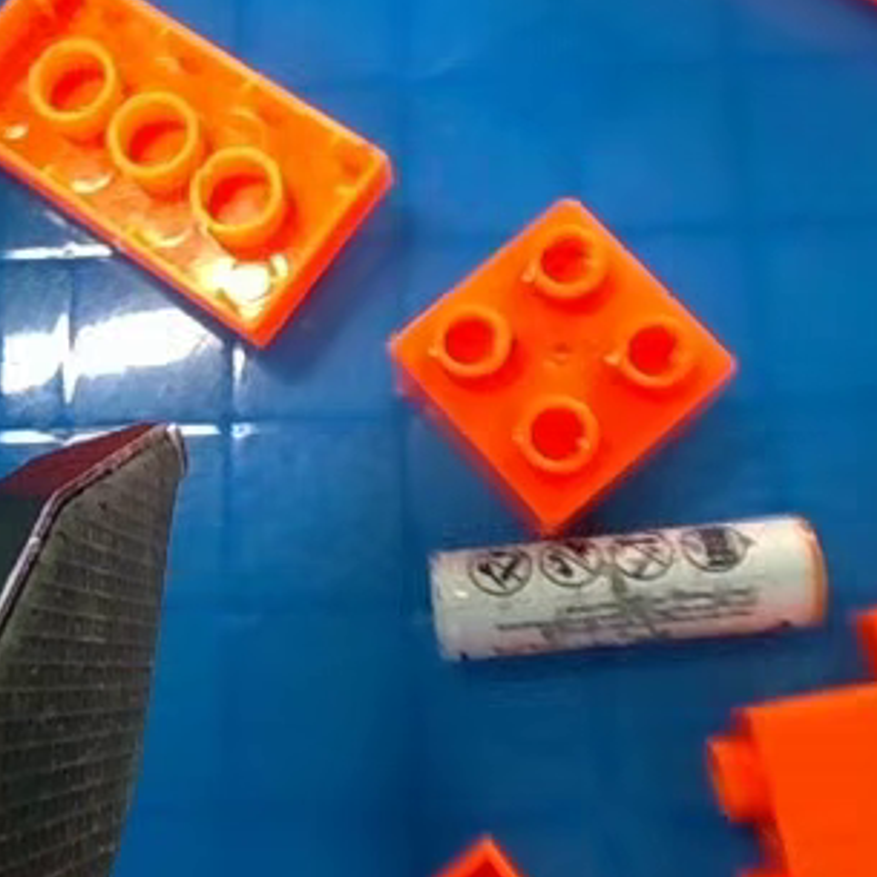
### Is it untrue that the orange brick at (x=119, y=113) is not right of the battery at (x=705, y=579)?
No.

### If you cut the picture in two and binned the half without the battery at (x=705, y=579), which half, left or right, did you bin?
Left.

